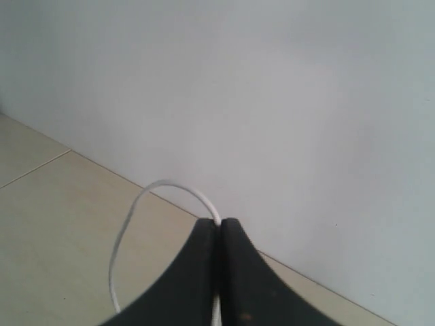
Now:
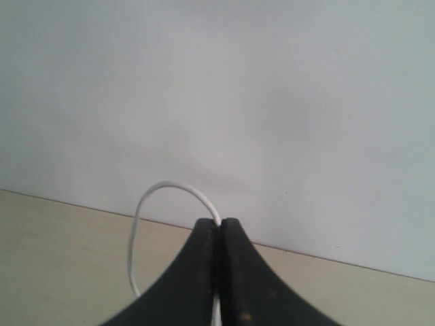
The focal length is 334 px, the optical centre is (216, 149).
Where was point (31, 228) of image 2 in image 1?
[91, 191]
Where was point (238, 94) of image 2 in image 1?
[321, 118]
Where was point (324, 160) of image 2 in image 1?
[387, 203]
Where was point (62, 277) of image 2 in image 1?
[108, 241]
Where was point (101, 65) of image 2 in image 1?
[205, 64]
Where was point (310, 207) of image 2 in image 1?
[358, 247]
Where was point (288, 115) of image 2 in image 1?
[364, 150]
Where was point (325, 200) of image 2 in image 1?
[375, 244]
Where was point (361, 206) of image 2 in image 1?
[412, 260]
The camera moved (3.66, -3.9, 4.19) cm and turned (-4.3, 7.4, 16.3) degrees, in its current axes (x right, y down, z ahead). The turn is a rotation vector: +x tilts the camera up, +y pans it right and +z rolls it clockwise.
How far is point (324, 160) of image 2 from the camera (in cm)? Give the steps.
Same point in image 1: (387, 203)
Lens distortion: small
With the camera's turn undone = (387, 203) rotated by (4.3, -7.4, -16.3) degrees = (340, 134)
Shift in y = 134 - 160 = -26 px
Pixels from centre = 134 - 149 = -15 px
Depth = (focal length * move down - pixels from centre * move ahead) / shift = (334 * (-3.9) - (-15) * 4.19) / (-26) = (-1302.6 - (-62.85)) / (-26) = -1239.75 / (-26) = 47.7 cm
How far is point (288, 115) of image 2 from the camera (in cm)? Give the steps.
Same point in image 1: (364, 150)
Lens distortion: small
With the camera's turn undone = (364, 150) rotated by (4.3, -7.4, -16.3) degrees = (307, 92)
Shift in y = 92 - 115 = -23 px
Pixels from centre = 92 - 149 = -57 px
Depth = (focal length * move down - pixels from centre * move ahead) / shift = (334 * (-3.9) - (-57) * 4.19) / (-23) = (-1302.6 - (-238.83)) / (-23) = -1063.77 / (-23) = 46.3 cm
